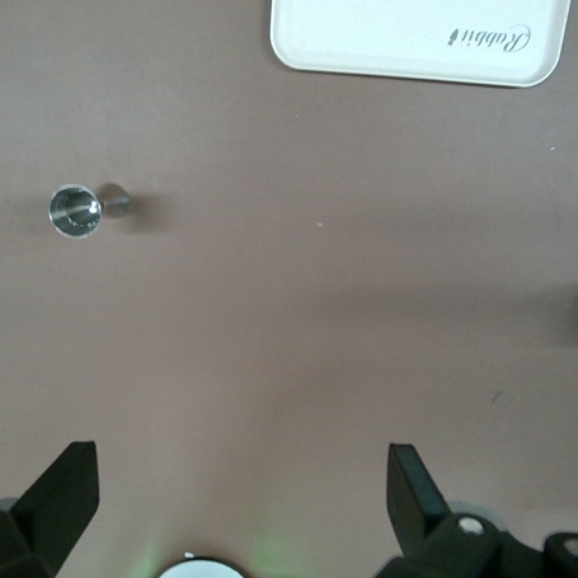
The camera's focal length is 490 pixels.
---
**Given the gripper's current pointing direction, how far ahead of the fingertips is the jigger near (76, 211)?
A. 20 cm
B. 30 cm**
B.

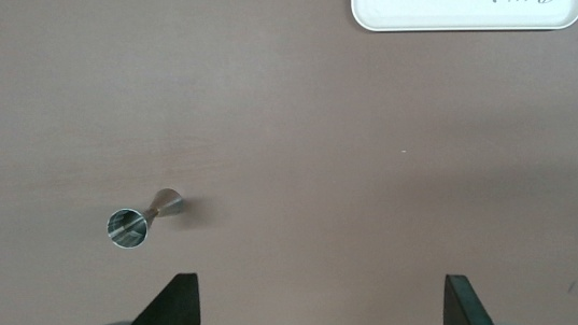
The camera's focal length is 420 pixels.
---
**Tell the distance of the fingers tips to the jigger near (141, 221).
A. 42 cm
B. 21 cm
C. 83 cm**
A.

